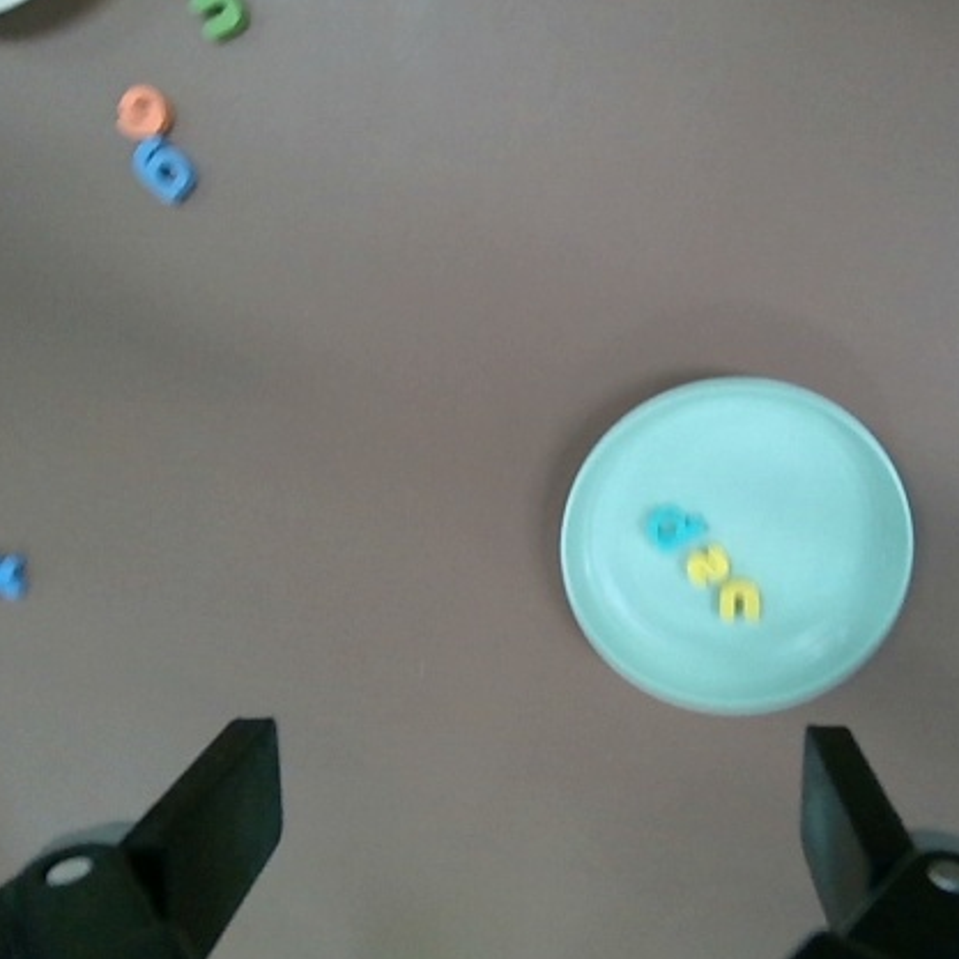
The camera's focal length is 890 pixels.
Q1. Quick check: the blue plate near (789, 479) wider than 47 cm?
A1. no

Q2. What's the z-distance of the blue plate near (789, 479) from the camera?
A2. 513 mm from the camera.

